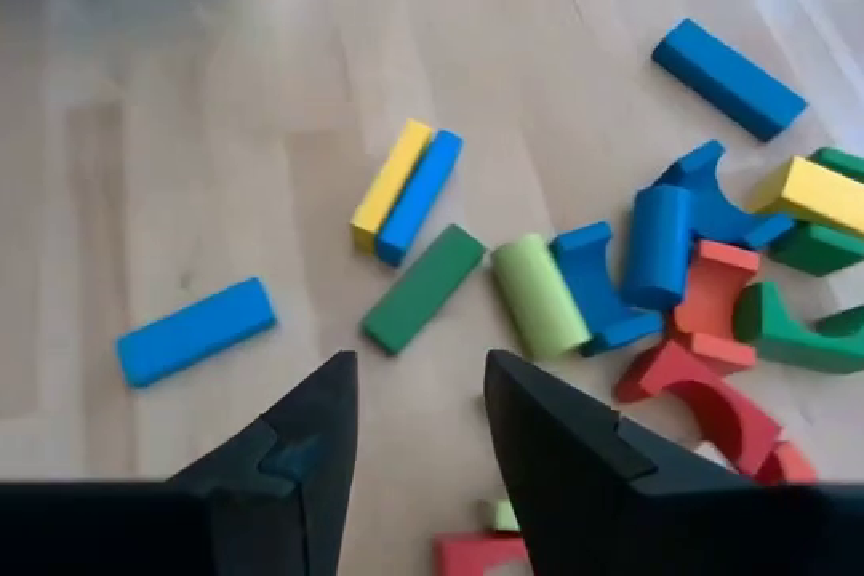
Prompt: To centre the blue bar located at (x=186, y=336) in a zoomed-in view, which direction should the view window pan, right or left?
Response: left

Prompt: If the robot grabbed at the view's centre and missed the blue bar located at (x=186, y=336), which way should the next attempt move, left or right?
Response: left

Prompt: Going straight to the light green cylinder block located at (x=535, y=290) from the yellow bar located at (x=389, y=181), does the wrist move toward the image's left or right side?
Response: right

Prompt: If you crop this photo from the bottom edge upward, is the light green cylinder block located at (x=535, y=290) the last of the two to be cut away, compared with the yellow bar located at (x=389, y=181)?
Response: no

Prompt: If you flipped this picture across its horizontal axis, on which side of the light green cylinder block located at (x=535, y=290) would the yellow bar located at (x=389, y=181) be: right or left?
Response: left

